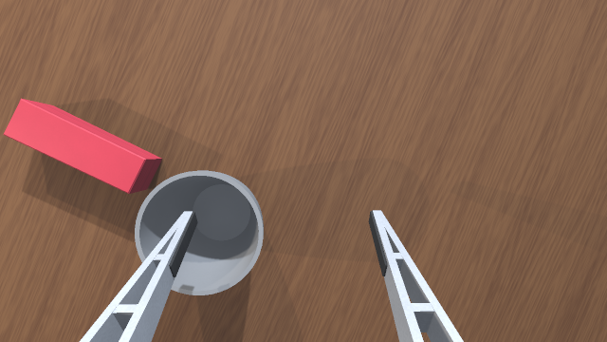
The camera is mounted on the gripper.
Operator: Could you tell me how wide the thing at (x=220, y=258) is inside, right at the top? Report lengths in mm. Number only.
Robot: 66
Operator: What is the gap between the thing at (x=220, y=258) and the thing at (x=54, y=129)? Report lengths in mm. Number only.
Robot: 27
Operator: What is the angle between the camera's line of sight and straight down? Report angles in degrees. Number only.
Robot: 5
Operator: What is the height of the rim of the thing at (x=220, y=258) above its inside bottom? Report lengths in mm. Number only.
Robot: 66
